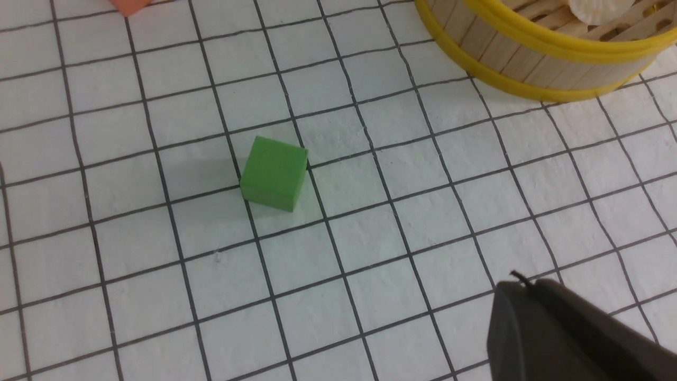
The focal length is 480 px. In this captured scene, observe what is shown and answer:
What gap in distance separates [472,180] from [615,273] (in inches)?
4.76

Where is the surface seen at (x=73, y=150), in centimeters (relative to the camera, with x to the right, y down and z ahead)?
(-18.0, -3.1, 32.2)

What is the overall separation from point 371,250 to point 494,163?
12.1cm

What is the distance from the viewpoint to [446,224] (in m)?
0.34

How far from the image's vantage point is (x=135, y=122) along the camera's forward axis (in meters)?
0.34

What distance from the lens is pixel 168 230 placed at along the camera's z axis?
31.2 cm

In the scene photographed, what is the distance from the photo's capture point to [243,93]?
355 mm

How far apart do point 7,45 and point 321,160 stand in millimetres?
239

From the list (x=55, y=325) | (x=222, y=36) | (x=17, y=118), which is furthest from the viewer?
(x=222, y=36)

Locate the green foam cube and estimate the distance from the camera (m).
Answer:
(274,173), 0.297 m

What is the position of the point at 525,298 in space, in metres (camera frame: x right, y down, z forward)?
(0.039, 0.022, 0.102)

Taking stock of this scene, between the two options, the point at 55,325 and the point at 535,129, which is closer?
the point at 55,325

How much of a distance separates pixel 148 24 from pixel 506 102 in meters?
0.28

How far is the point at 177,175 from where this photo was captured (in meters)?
0.33

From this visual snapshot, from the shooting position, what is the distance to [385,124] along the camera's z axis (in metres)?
0.36

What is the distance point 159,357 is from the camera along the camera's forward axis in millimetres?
286

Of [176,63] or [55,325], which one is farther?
[176,63]

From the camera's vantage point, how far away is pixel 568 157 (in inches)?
14.81
